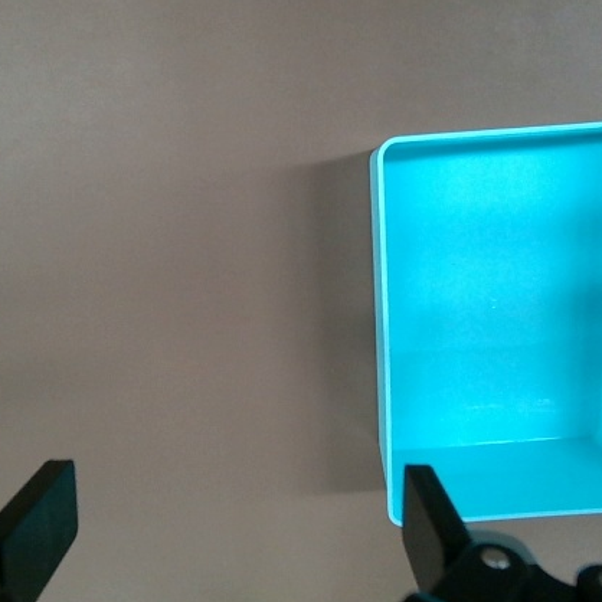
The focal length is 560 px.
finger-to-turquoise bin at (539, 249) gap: 17.3 inches
